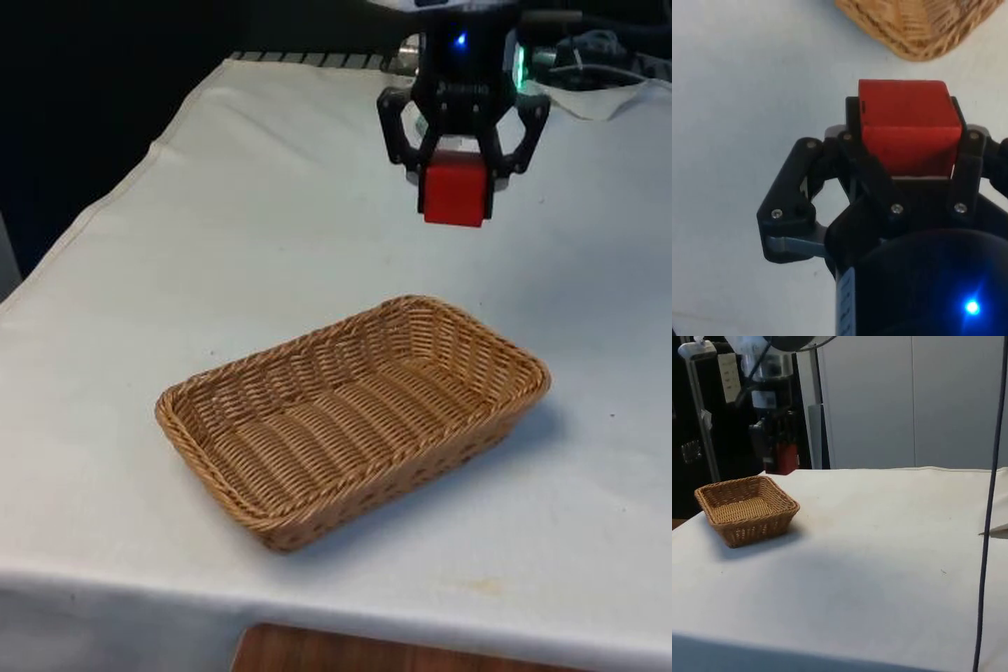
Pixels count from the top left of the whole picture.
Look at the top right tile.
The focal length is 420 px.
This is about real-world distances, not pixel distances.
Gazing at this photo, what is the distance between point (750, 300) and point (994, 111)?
16.68 inches

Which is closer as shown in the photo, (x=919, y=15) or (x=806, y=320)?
(x=919, y=15)

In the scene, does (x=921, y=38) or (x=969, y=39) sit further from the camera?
(x=969, y=39)

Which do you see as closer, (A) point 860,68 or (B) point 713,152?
(A) point 860,68

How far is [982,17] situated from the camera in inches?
12.72

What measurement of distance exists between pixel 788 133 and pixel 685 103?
0.342 feet

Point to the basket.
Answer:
(920, 24)

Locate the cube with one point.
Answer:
(908, 124)

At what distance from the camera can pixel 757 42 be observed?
392 mm

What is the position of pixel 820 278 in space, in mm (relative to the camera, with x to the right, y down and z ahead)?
(-28, 155, 593)

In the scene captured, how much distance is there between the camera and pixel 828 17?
14.89 inches

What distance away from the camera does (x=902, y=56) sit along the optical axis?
1.127 ft

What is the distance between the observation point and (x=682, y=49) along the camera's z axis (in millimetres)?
395

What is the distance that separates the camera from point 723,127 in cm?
44.6

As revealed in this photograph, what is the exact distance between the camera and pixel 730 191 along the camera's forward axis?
0.50m

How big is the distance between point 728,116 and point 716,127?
0.062 feet

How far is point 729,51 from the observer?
0.40 meters

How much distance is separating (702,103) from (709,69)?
38 millimetres

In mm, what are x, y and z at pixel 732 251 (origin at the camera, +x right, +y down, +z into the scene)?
(-139, 109, 558)
